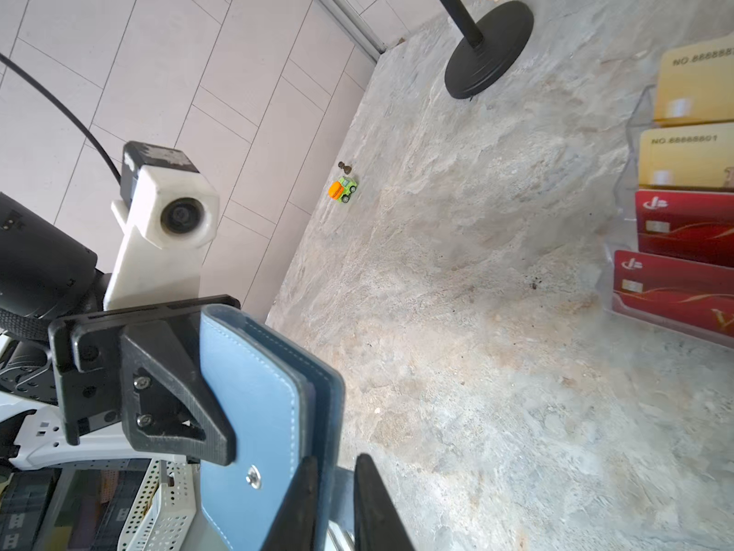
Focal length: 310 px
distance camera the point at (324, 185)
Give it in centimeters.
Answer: Its depth is about 79.3 centimeters.
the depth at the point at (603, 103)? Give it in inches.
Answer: It's 13.1 inches away.
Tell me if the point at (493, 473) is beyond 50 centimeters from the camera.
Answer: No.
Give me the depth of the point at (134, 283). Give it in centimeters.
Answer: Depth: 15.4 centimeters.
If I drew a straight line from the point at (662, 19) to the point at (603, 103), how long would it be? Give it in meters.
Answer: Roughly 0.071 meters in a straight line.
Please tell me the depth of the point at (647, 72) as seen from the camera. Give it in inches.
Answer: Around 12.4 inches.
